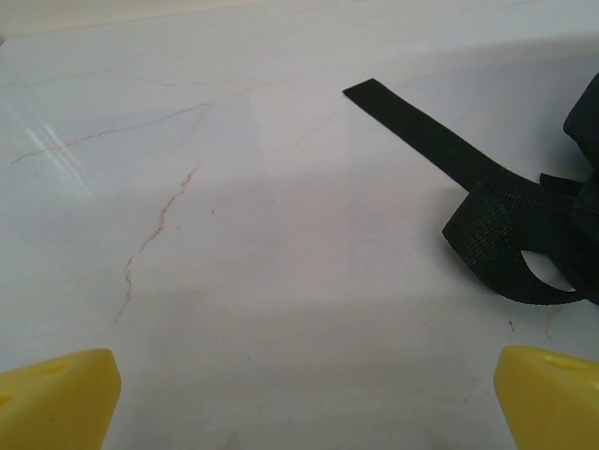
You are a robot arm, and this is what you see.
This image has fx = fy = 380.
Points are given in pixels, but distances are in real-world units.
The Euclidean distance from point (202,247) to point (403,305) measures 9.9 centimetres.
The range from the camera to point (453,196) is 18.8 centimetres.
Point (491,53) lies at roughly 26.5 centimetres from the camera.
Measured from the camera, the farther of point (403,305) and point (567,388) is point (403,305).
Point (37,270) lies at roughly 18.9 centimetres from the camera.
